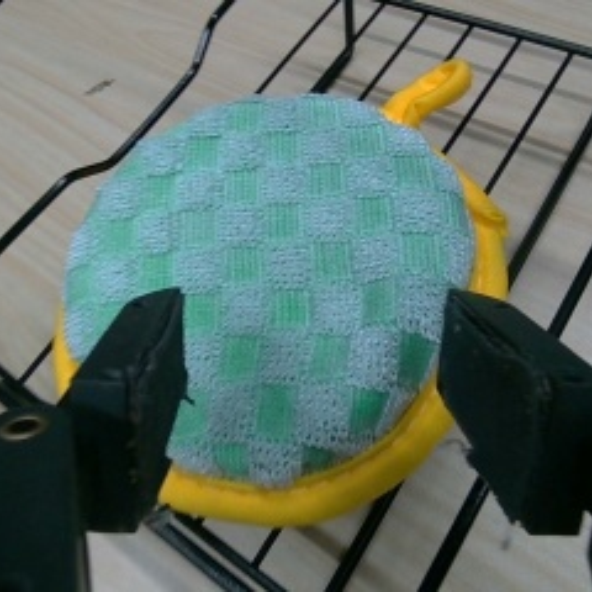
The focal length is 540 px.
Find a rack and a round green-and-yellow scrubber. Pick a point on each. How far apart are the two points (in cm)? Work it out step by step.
Rack: at (420, 30), depth ≈ 24.0 cm
Round green-and-yellow scrubber: at (289, 208), depth ≈ 13.4 cm
Gap in the image plane ≈ 11.7 cm
Depth gap = 24.0 − 13.4 = 10.6 cm
Total distance = √(gap in the image plane² + depth gap²) = √(11.7² + 10.6²) = 15.8 cm
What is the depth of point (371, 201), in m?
0.130
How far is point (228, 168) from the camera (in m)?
0.144
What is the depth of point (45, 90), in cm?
27.4
